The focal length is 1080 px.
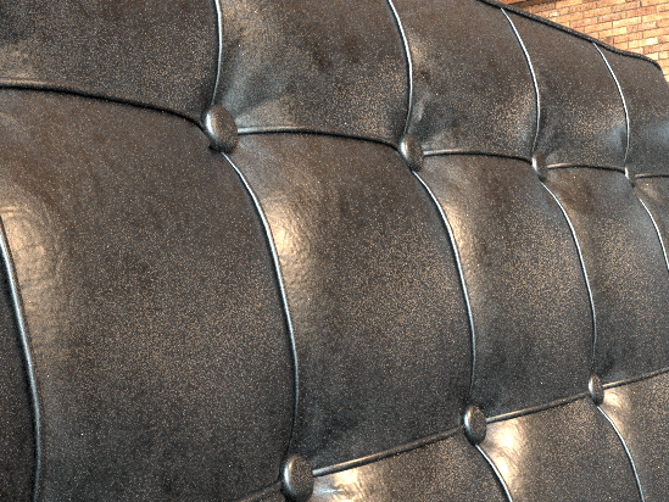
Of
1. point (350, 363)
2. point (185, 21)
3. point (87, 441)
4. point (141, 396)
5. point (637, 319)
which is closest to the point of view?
point (87, 441)

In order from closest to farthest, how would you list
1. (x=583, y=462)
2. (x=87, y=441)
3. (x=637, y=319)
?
(x=87, y=441) < (x=583, y=462) < (x=637, y=319)

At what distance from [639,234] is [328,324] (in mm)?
439

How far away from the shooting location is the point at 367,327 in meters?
0.56

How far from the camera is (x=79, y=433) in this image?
38 cm

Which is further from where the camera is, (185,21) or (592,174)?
(592,174)

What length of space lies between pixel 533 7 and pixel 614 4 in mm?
852

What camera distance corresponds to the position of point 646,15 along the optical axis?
9.72 m

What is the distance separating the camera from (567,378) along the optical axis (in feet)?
2.39

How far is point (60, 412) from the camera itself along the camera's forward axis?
0.37 metres

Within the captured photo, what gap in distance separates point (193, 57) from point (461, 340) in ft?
0.77

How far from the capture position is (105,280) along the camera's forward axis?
404mm

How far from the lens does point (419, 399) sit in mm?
585

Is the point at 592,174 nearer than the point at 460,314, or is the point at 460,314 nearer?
the point at 460,314

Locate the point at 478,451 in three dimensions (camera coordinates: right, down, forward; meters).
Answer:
(0.09, 0.12, 0.65)

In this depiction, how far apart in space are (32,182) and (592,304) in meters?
0.51

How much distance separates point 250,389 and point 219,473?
4cm

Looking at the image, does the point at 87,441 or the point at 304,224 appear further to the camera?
the point at 304,224

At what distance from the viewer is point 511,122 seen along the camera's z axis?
759 millimetres

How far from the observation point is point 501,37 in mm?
789

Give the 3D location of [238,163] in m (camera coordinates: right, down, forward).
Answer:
(-0.05, -0.04, 0.54)

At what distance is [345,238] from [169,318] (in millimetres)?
152

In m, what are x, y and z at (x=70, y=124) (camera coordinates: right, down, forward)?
(-0.10, -0.05, 0.42)
